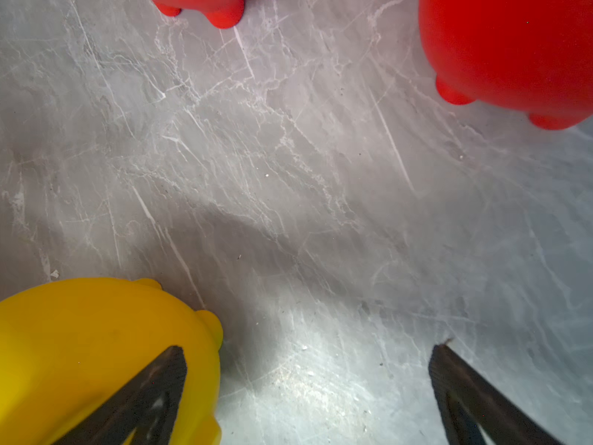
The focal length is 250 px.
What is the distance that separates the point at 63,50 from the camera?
0.213 meters

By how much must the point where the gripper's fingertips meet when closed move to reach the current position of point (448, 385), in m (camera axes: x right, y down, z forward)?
(0.046, 0.002, -0.014)

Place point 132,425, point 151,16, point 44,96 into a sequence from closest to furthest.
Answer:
point 132,425
point 151,16
point 44,96

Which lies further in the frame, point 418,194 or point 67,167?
point 67,167

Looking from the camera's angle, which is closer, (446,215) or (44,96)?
(446,215)

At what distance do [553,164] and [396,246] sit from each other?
9.0 cm

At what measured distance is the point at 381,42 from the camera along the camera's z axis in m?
0.150

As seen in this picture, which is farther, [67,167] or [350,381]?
[67,167]

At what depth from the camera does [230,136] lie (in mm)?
172

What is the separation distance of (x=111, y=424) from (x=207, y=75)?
7.26 inches

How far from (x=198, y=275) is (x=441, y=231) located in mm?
154

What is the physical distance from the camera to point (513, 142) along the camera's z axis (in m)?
0.130

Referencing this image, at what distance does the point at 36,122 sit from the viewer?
215mm

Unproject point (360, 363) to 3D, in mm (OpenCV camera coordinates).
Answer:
(37, 76, 144)

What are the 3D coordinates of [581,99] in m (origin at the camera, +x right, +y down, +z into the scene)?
(0.104, -0.042, 0.085)

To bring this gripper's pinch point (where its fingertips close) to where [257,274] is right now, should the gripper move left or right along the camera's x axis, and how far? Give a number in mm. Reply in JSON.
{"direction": "left", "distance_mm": 30}

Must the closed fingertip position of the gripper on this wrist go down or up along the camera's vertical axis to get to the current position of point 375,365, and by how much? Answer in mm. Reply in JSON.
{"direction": "down", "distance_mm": 27}

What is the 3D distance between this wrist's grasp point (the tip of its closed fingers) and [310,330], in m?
0.057

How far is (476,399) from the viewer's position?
0.069 m

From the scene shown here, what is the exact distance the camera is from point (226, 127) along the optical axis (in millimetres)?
173

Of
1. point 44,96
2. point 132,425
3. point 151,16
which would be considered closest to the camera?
point 132,425

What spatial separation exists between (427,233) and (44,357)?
7.01 inches

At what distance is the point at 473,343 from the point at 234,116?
0.192 m

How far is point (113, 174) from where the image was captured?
0.193 meters

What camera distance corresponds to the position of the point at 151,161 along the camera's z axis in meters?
0.186

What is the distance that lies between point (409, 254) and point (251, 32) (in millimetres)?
172

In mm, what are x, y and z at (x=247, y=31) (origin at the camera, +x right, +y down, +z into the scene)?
(-34, -124, 173)
